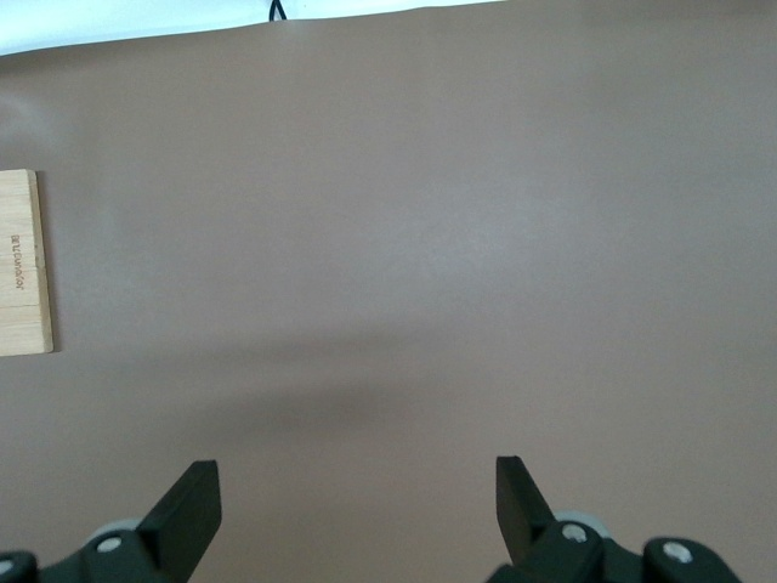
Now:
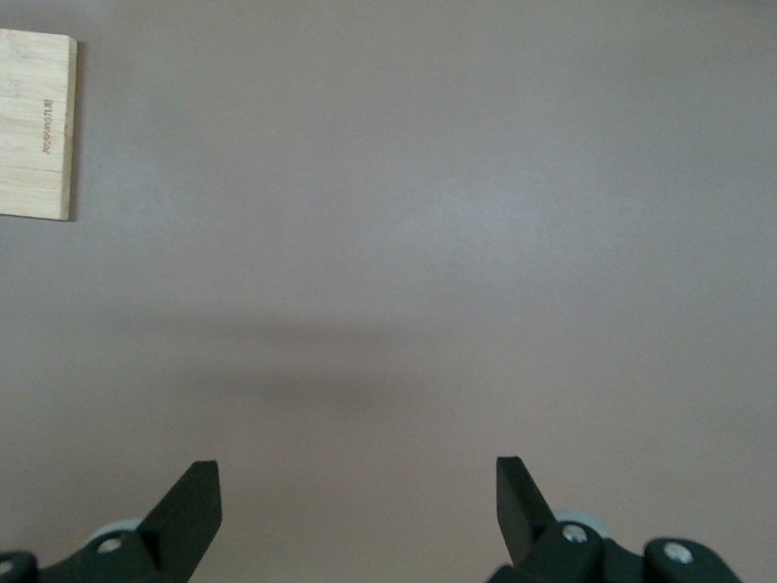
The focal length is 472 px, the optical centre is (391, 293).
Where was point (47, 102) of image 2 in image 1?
[14, 238]
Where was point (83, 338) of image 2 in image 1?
[87, 468]
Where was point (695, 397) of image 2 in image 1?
[722, 413]
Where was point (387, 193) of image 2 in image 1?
[371, 265]
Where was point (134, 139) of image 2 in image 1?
[107, 257]
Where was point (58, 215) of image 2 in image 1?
[43, 349]
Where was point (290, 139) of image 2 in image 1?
[264, 229]
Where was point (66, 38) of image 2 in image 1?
[23, 171]
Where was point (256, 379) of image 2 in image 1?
[273, 478]
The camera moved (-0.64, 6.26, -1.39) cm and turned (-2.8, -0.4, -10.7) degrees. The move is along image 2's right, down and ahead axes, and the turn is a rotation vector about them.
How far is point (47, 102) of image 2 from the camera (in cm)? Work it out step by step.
In image 1: (14, 238)
Lens distortion: small
With the camera's turn undone = (14, 238) rotated by (2.8, 0.4, 10.7) degrees = (34, 146)
Parallax in y = 146 − 102 = 44 px
Pixels from centre = 146 − 293 = -147 px
Depth = (focal length × move down − pixels from centre × move ahead) ÷ parallax = (472 × 6.26 − (-147) × (-1.39)) ÷ 44 = (2954.72 − 204.33) ÷ 44 = 2750.39 ÷ 44 = 62.5 cm
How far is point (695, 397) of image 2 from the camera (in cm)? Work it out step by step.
In image 1: (722, 413)
Lens distortion: small
With the camera's turn undone = (722, 413) rotated by (2.8, 0.4, 10.7) degrees = (696, 448)
Parallax in y = 448 − 397 = 51 px
Pixels from centre = 448 − 293 = 155 px
Depth = (focal length × move down − pixels from centre × move ahead) ÷ parallax = (472 × 6.26 − 155 × (-1.39)) ÷ 51 = (2954.72 − (-215.45)) ÷ 51 = 3170.17 ÷ 51 = 62.2 cm
